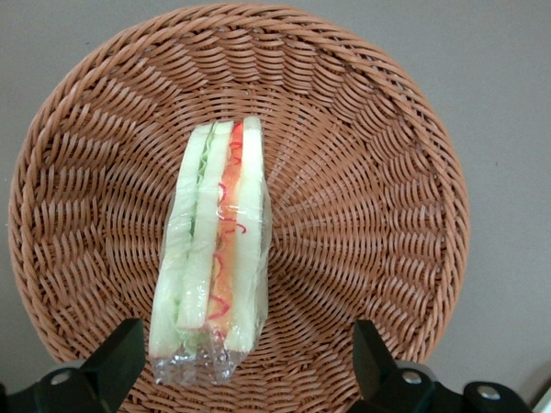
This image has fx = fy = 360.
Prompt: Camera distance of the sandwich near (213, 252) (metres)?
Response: About 0.175m.

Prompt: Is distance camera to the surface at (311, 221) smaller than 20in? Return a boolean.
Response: True

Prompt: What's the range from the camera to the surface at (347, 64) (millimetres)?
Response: About 215mm.

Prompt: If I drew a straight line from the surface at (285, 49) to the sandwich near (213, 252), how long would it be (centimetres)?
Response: About 13.4cm.

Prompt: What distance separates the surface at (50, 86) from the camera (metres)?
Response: About 0.266m.

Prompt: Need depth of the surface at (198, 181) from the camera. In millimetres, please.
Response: About 204mm.

